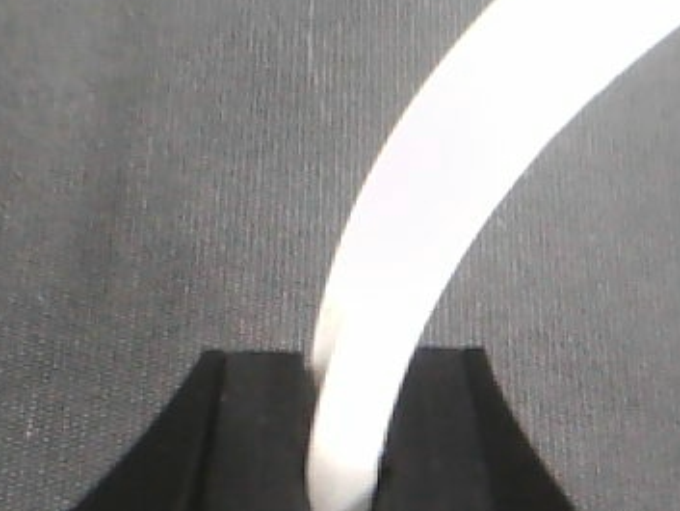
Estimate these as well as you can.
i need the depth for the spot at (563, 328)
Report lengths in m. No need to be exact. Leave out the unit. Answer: 0.29
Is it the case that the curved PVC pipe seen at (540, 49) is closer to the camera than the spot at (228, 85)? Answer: yes
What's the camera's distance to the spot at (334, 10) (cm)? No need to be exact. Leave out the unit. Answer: 31
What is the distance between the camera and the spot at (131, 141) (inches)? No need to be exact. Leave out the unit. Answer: 12
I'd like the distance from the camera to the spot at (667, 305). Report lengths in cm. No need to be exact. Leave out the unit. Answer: 30
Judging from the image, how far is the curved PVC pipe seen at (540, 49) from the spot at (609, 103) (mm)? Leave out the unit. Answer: 245
